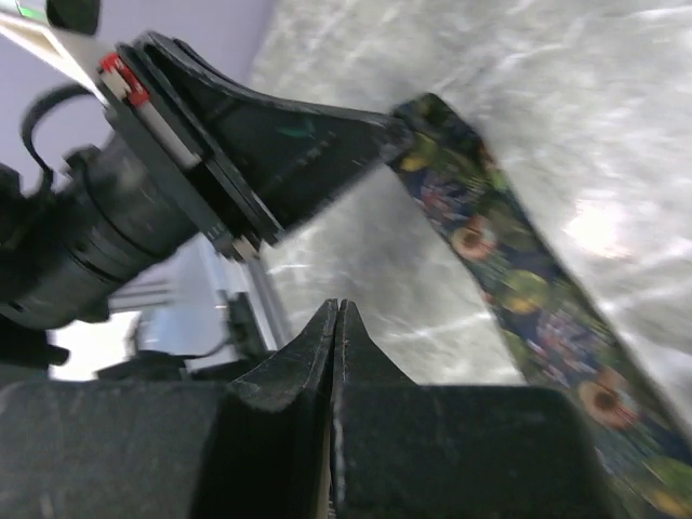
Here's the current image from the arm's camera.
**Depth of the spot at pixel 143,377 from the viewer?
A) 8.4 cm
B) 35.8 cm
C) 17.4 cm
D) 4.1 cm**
B

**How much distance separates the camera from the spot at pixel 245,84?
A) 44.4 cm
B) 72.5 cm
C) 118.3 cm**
A

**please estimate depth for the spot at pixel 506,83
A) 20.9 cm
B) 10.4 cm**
A

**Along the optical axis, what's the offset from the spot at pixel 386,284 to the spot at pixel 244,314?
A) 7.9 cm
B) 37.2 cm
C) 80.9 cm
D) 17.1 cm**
D

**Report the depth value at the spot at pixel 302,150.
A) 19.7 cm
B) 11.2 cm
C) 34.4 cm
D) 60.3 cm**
A

